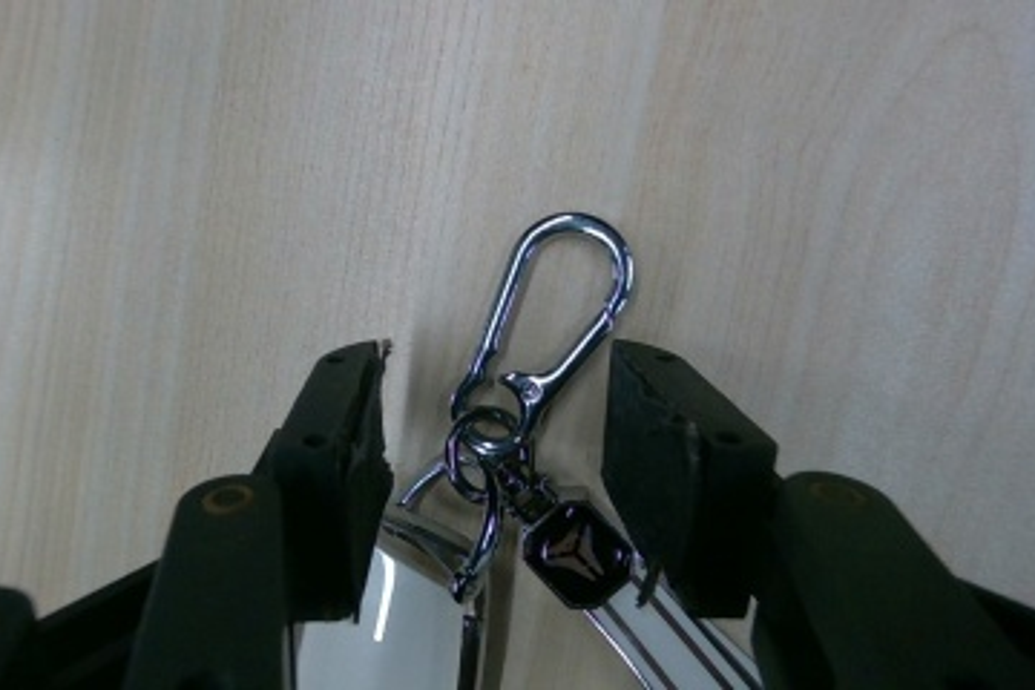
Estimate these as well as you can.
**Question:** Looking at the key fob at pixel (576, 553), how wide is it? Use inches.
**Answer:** 0.7in

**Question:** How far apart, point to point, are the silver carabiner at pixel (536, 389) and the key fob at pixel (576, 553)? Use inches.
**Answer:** 1.2in

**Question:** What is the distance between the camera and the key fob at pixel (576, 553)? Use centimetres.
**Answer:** 10.9cm

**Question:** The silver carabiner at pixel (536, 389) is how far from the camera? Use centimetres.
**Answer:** 11.1cm

